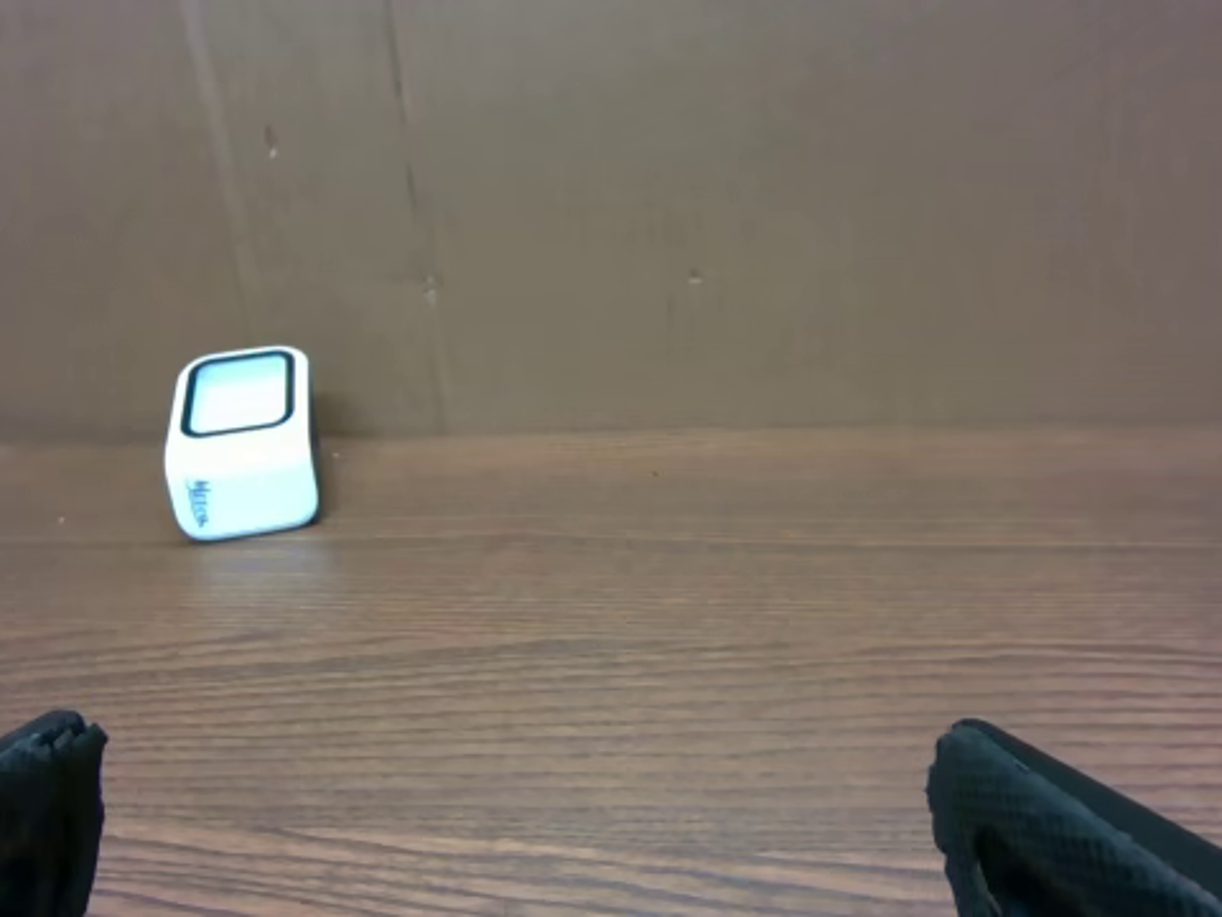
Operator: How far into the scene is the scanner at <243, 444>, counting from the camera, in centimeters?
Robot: Approximately 51.6cm.
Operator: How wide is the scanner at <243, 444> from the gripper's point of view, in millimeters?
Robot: roughly 92mm
